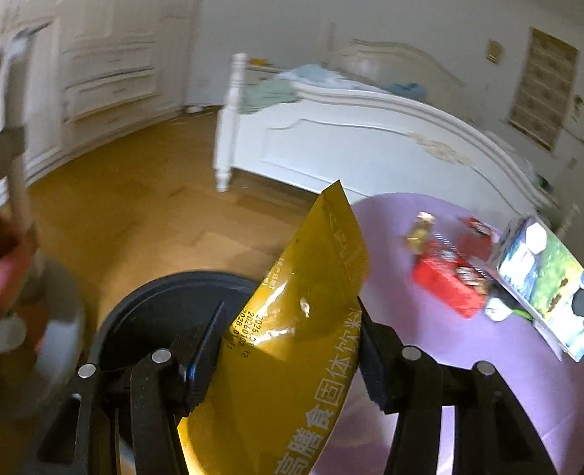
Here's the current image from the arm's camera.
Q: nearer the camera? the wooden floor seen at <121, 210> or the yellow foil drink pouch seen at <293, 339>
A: yellow foil drink pouch
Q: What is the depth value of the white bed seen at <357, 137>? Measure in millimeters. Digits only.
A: 1034
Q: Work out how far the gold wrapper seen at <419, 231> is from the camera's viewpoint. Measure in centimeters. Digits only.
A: 32.5
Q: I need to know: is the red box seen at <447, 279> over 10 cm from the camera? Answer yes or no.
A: Yes
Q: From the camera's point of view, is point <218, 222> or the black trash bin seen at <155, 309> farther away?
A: point <218, 222>
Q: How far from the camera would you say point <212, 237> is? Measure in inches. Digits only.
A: 41.4
